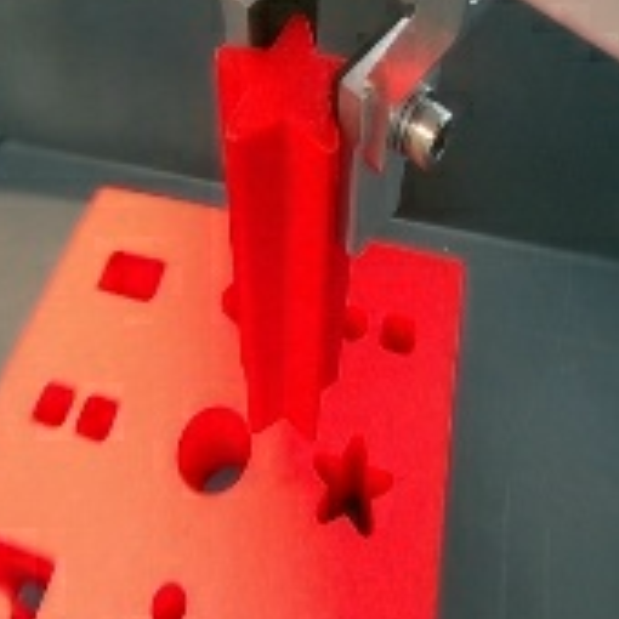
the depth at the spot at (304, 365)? 16.6 centimetres
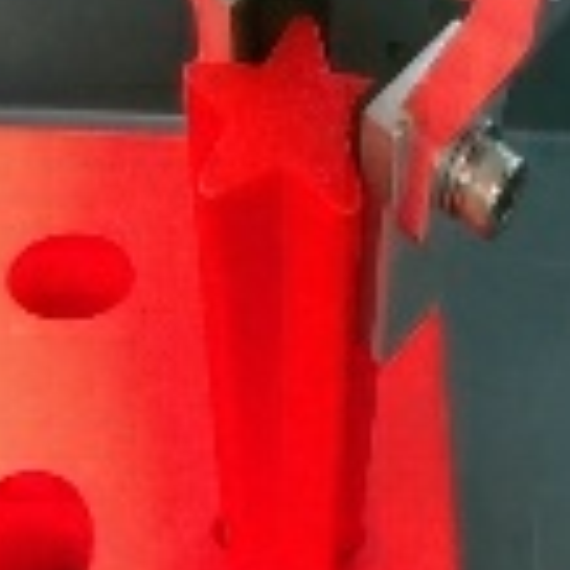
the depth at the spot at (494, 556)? 25.3 centimetres
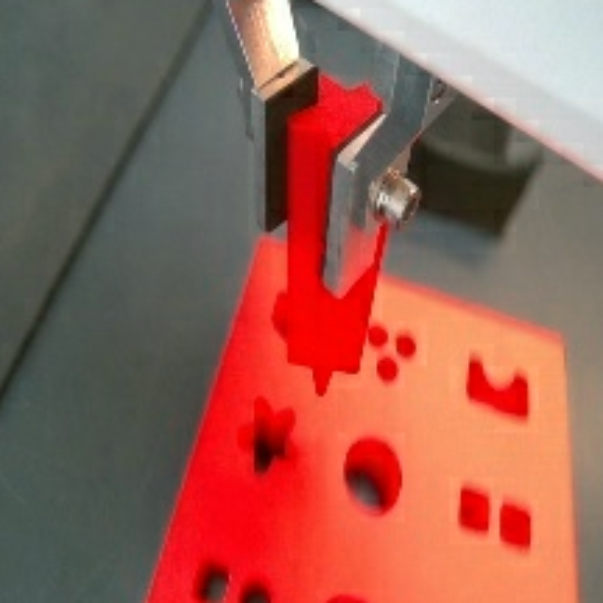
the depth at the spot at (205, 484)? 25.4 centimetres
